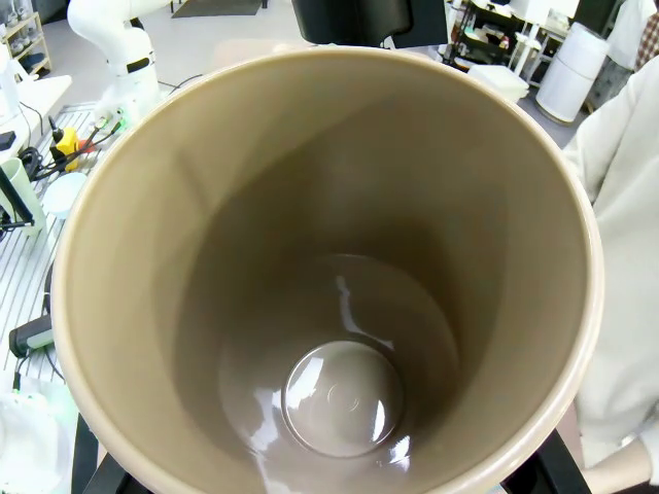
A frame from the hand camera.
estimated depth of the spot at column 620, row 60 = 7.5 ft
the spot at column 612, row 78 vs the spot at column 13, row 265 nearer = the spot at column 13, row 265
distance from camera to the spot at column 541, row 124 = 8.4 ft
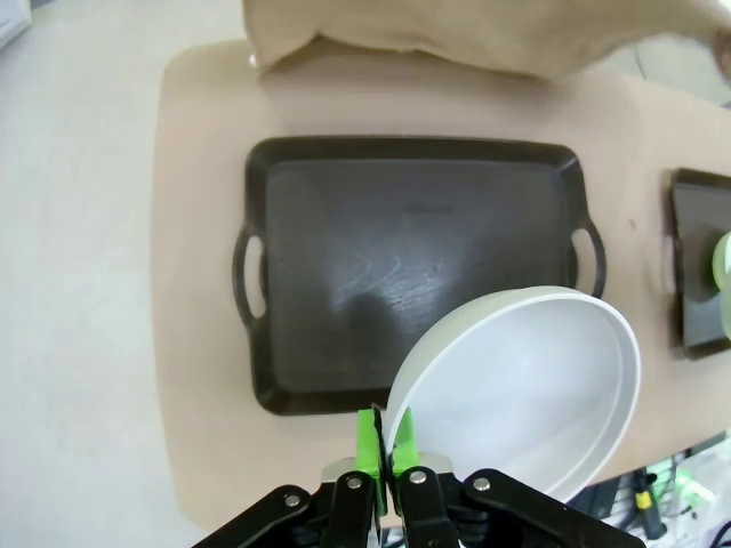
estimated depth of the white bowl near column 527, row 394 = 0.6 ft
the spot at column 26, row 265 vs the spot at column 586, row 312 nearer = the spot at column 586, row 312
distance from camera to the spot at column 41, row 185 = 3.2 ft
